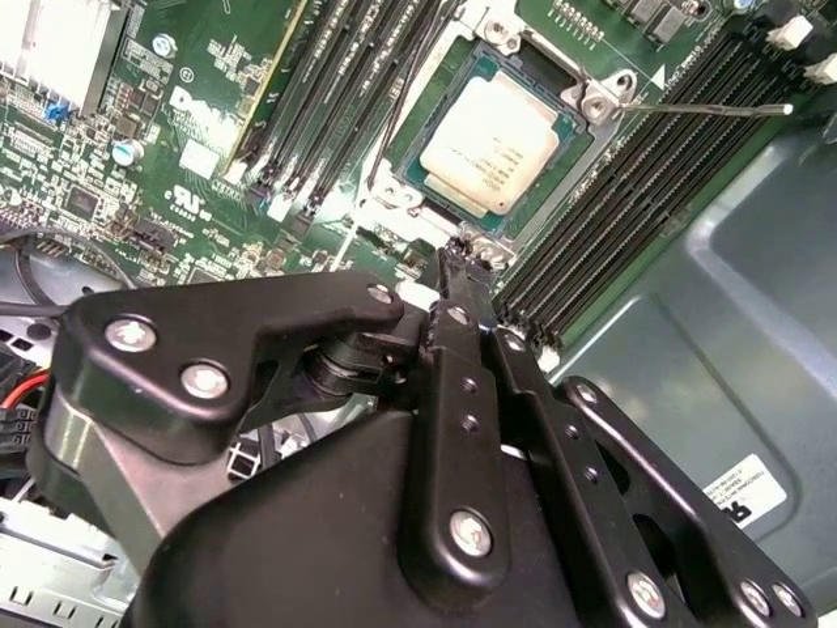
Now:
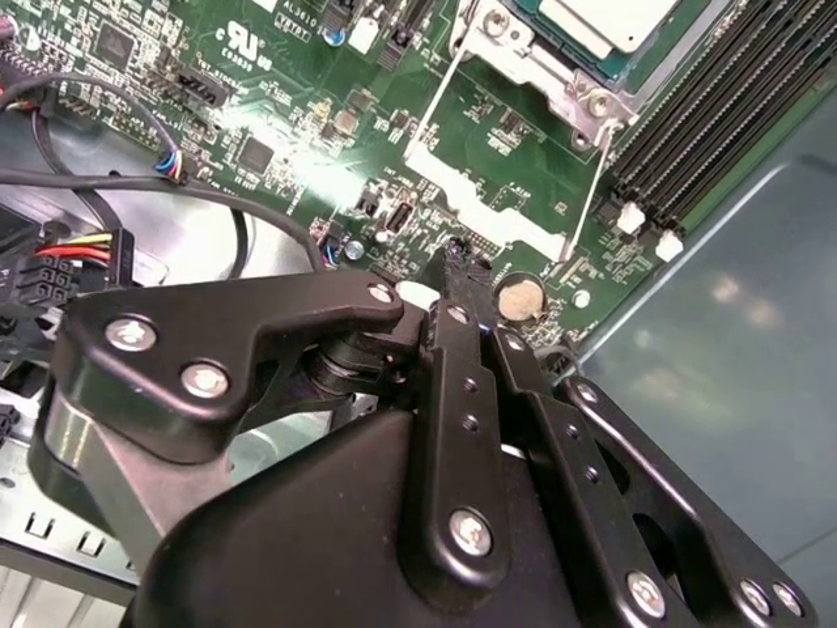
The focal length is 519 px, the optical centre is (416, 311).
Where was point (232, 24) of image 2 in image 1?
[177, 187]
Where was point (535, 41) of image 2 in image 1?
[424, 203]
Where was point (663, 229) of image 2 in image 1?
[543, 346]
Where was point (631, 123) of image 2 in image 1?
[511, 262]
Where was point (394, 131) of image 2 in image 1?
[316, 266]
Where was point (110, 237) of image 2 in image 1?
hidden
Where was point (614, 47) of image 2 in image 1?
[488, 210]
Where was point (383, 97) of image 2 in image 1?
[305, 240]
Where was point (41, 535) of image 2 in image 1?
[21, 603]
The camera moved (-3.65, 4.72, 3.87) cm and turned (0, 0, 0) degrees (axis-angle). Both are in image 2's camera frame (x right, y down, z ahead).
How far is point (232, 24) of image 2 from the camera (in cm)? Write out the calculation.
In image 1: (177, 187)
Lens distortion: small
With the camera's turn undone = (177, 187) rotated by (0, 0, 0) degrees = (177, 187)
Shift in y = 187 - 24 = 163 px
Pixels from centre = 187 - 311 = -124 px
Depth = (focal length × move down - pixels from centre × move ahead) / shift = (519 × 4.72 - (-124) × 3.87) / 163 = (2449.68 - (-479.88)) / 163 = 2929.56 / 163 = 18.0 cm
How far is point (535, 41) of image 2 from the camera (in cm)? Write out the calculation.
In image 1: (424, 203)
Lens distortion: small
With the camera's turn undone = (424, 203) rotated by (0, 0, 0) degrees = (424, 203)
Shift in y = 203 - 41 = 162 px
Pixels from centre = 203 - 311 = -108 px
Depth = (focal length × move down - pixels from centre × move ahead) / shift = (519 × 4.72 - (-108) × 3.87) / 162 = (2449.68 - (-417.96)) / 162 = 2867.64 / 162 = 17.7 cm
